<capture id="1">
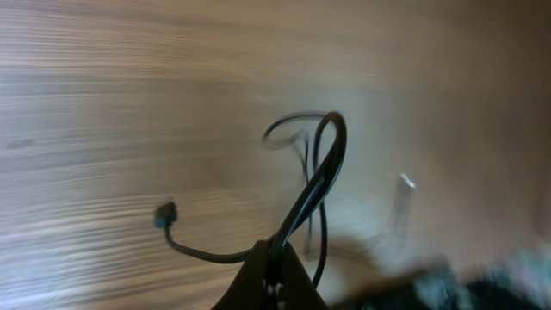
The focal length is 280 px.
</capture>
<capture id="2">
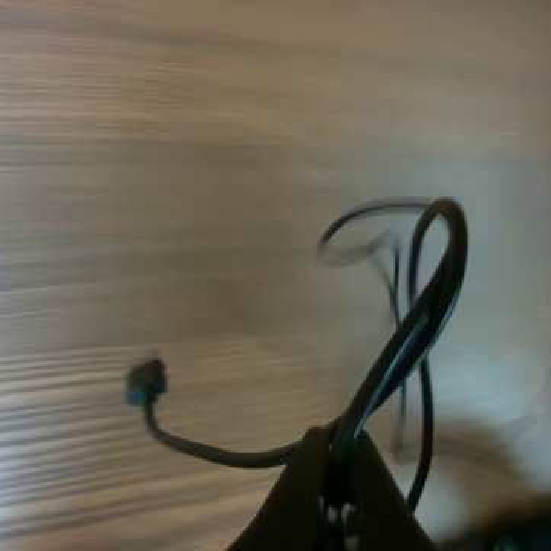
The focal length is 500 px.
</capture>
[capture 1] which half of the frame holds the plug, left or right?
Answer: Left.
